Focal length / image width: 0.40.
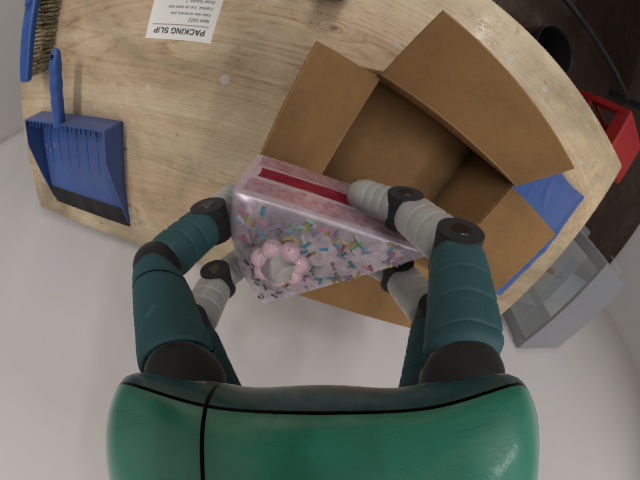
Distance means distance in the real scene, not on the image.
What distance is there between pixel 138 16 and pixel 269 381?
0.575 metres

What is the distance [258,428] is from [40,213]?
773 mm

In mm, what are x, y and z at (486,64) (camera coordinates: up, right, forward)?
(122, 116, 123)

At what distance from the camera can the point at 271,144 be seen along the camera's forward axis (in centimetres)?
16.7

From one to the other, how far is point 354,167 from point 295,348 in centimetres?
31.3

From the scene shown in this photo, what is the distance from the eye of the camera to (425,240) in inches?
3.36

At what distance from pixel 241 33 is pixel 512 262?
0.425 metres

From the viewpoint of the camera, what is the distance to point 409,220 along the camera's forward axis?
0.093 meters

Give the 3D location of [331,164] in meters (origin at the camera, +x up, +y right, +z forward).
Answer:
(0.103, 0.016, 0.342)

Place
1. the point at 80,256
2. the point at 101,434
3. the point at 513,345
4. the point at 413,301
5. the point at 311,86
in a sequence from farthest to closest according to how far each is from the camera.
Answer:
the point at 513,345 > the point at 80,256 > the point at 101,434 > the point at 311,86 > the point at 413,301

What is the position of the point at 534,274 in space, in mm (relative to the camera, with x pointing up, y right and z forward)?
(-88, 549, 496)

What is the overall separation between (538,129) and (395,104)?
0.181m

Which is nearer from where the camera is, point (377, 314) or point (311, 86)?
point (311, 86)

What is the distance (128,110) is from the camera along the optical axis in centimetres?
27.7

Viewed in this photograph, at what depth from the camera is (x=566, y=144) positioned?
0.286 m

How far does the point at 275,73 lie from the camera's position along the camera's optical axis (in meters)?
0.266

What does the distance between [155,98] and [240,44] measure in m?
0.144

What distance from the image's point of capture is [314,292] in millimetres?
256

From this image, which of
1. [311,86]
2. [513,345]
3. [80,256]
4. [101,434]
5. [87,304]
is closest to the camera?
[311,86]

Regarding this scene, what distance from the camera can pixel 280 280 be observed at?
10.5 centimetres

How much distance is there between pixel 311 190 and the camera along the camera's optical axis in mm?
120

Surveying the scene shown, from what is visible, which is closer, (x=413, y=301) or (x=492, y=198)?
(x=413, y=301)

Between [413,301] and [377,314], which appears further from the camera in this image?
[377,314]
